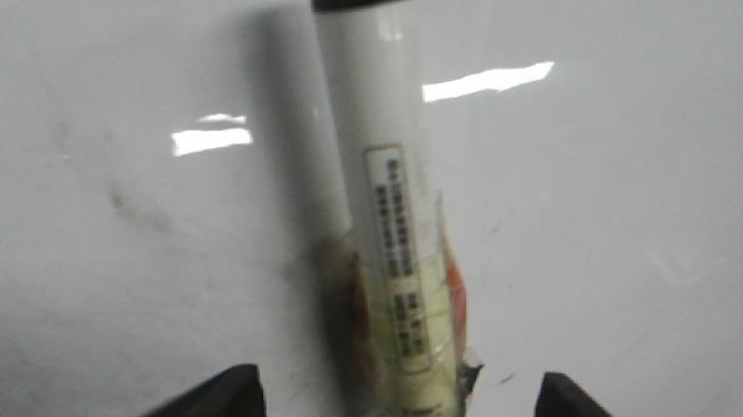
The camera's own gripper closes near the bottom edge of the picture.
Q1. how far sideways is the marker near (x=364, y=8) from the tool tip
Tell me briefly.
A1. Should be 0.004 metres to the left.

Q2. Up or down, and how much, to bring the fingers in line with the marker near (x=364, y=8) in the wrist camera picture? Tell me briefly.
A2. Approximately 0.072 metres up.

